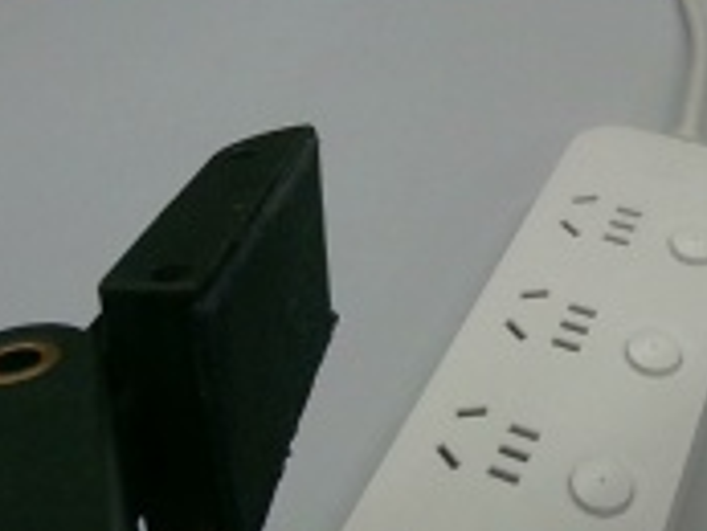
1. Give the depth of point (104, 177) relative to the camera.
Estimated at 358 mm.
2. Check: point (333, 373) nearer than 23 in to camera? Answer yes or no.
Yes
